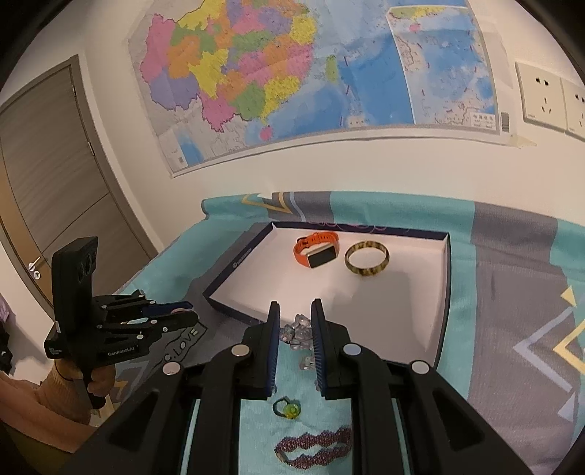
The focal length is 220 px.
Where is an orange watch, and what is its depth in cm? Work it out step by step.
Pixel: (324, 254)
Edge pixels: (295, 257), (338, 241)
Span in the image = sqrt((338 - 295)^2 + (257 - 241)^2) = 46 px
Real span: about 6.6 cm
Depth = focal length * real span / span in the image = 220 * 6.6 / 46 = 31.6 cm
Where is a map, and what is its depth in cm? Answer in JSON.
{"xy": [232, 78], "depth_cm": 33.9}
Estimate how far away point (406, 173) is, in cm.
30.5
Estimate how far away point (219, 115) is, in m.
0.424
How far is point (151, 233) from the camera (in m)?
1.294
